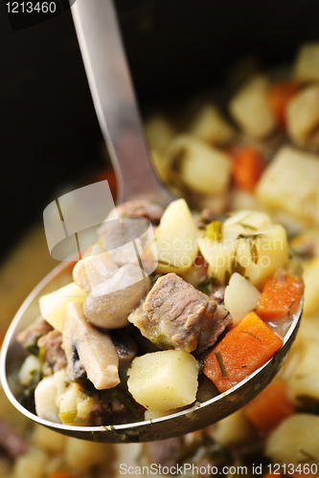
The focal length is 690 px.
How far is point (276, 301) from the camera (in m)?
0.22
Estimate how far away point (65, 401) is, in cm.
21.6
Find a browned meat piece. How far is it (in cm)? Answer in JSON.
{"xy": [179, 315], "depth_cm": 20.0}
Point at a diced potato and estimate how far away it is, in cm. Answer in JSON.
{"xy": [176, 239], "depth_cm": 22.4}
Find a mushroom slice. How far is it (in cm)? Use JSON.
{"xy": [89, 349], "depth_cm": 20.5}
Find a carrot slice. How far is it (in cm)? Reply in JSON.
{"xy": [240, 352], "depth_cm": 20.6}
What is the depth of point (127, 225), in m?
0.23
